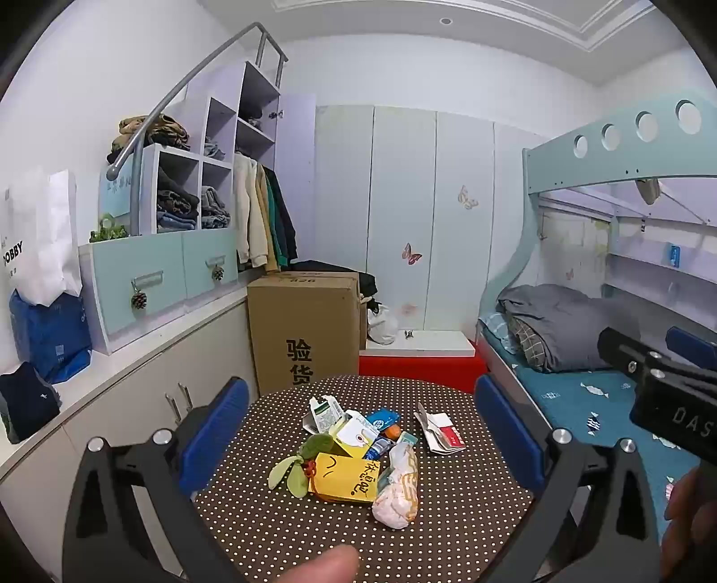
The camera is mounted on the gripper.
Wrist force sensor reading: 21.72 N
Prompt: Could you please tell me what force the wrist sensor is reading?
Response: It reads 21.72 N.

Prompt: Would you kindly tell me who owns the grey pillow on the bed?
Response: I'm sorry, but the photo can't show who owns the pillow.

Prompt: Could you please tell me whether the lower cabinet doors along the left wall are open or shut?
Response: The lower cabinet doors are shut.

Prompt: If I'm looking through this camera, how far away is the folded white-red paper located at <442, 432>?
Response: 16.7 inches or so.

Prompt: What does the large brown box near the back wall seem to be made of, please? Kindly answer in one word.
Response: Cardboard

